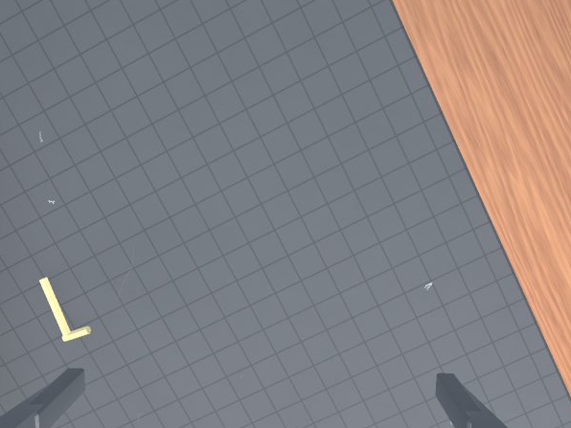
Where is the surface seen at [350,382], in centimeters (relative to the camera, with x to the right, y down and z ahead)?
(3.4, 8.9, 21.3)

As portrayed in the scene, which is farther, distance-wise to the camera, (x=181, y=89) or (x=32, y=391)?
(x=32, y=391)

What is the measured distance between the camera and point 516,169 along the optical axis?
1.044 metres

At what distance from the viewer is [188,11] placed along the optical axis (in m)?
0.189

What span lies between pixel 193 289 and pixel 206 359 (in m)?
0.038

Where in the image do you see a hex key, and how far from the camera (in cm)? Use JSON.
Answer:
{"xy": [59, 314], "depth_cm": 20.9}

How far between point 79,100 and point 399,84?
0.506ft

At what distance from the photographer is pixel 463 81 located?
3.336 ft

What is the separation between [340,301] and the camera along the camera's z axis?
0.680 feet

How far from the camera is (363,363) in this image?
8.33 inches

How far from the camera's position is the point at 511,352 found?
208mm

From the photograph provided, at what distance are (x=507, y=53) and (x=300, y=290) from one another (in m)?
1.062

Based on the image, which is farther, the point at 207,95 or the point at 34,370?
the point at 34,370

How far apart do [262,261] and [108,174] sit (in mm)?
88

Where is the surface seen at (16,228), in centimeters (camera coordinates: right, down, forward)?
(-13.6, 0.7, 20.7)

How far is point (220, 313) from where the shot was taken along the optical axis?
21.0cm

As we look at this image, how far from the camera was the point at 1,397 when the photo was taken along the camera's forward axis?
0.220 meters
